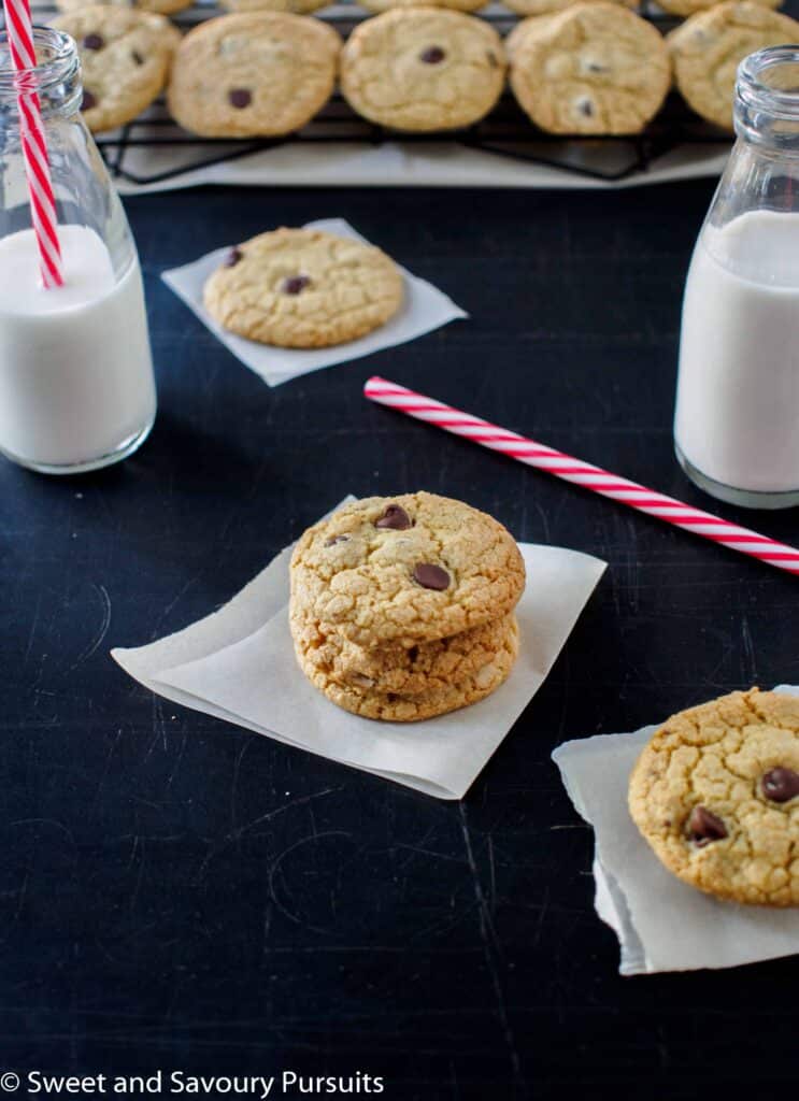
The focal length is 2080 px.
Input: What's the z-distance of the white parchment paper located at <303, 718> from the camera?
Output: 65.7 cm
Input: At what distance from the camera does the cookie with chocolate chip located at <405, 571> appear?
Output: 65.0 cm
Input: Compute the norm of the vector from the cookie with chocolate chip located at <405, 571> to the white parchment paper located at <303, 718>.
Output: 5.7 cm
Input: Guess how far the spot at <779, 240> is from the lens.
Output: 67.6 cm
Input: distance from camera to the spot at <401, 762>?
Output: 64.1 cm
Input: Please tell me the depth of the spot at <90, 555> as seen from the camera.
Output: 72.3 cm
Input: How far into the scene is the spot at <798, 891>, counting from the camera?
Output: 58.4 cm
